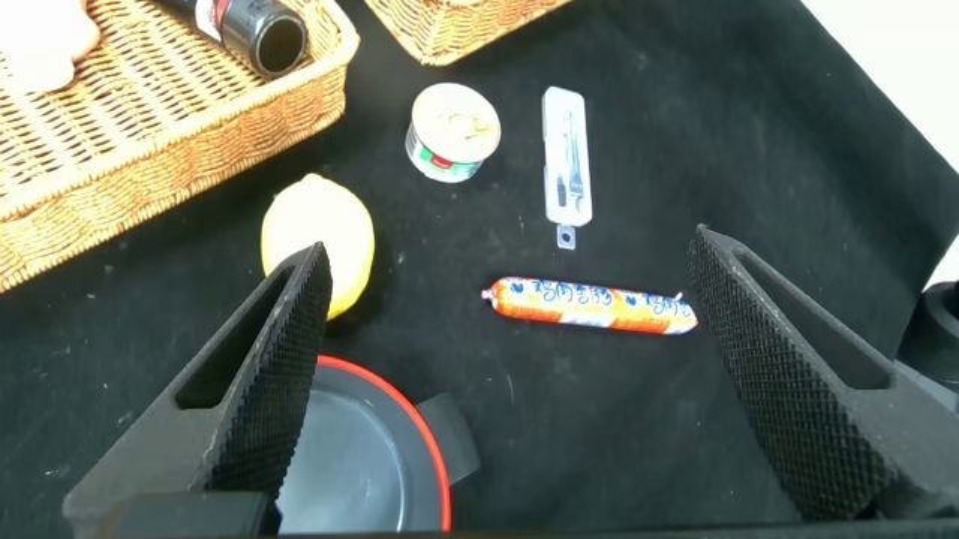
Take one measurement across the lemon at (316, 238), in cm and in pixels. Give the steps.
Physical size: about 6.6 cm
Edge pixels: (271, 205), (368, 276)
Apparent size = sqrt((368 - 271)^2 + (276 - 205)^2) = 120 px
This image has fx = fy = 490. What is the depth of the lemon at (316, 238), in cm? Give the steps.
Depth = focal length * physical size / apparent size = 490 * 6.6 / 120 = 26.9 cm
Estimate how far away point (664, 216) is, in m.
0.426
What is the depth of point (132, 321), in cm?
26.9
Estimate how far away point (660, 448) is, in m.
0.347
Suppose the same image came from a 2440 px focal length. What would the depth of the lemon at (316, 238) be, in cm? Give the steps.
Depth = focal length * physical size / apparent size = 2440 * 6.6 / 120 = 134.2 cm
